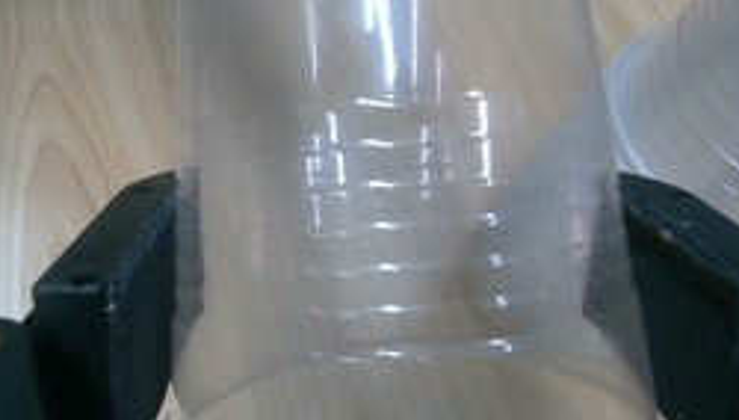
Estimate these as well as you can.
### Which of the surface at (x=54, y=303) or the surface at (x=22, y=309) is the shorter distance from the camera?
The surface at (x=54, y=303) is in front.

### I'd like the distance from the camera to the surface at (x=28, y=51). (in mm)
Somewhere near 227mm.

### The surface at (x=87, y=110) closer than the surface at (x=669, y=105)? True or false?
False

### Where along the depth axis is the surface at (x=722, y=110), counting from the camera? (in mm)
About 134mm.

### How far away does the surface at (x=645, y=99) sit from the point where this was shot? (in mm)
Around 151mm.

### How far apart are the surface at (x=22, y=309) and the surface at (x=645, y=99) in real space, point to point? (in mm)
Roughly 178mm.

